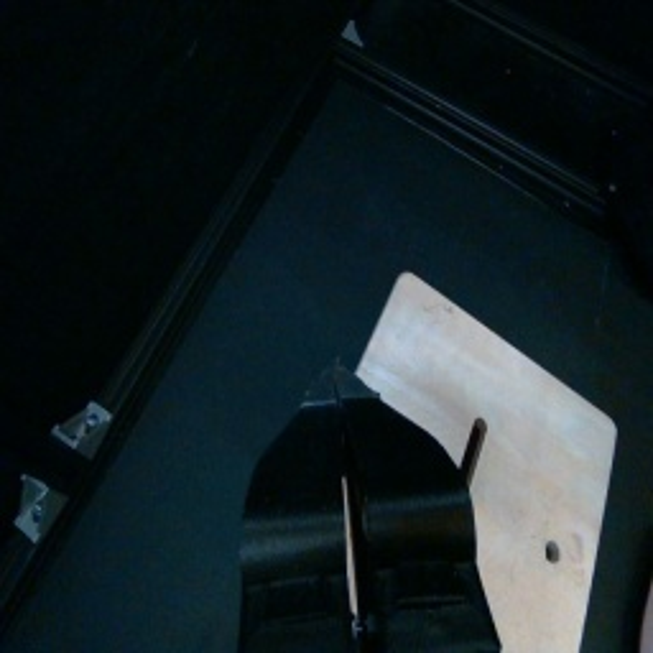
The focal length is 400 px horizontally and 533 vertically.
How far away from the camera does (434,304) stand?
0.852ft

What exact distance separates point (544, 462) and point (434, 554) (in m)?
0.199

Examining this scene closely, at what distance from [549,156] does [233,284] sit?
33.7 cm

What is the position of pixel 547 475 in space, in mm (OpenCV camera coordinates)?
(128, 64, 232)

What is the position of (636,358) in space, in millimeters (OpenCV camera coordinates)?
(280, 20, 360)

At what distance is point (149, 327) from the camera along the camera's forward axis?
30.6 cm

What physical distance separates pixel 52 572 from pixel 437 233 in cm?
36.1

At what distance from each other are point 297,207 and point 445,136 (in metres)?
0.170

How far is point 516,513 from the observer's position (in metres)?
0.223

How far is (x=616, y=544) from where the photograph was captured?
0.310m

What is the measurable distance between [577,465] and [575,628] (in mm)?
66

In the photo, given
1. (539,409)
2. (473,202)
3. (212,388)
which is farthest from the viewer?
(473,202)

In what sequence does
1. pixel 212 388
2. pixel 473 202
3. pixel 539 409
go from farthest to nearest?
1. pixel 473 202
2. pixel 212 388
3. pixel 539 409

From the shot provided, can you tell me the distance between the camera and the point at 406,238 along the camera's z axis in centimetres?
37.1

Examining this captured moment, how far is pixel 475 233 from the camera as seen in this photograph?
38.1 cm

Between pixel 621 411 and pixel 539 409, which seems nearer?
pixel 539 409

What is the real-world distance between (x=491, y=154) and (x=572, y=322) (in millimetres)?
148

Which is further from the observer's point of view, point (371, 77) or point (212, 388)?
point (371, 77)

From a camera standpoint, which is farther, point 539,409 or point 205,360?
point 205,360

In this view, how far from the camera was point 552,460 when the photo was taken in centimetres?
23.5

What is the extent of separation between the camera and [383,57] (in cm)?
43.1

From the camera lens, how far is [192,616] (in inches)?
10.38

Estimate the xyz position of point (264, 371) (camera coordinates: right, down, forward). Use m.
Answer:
(-0.051, 0.025, 0.319)
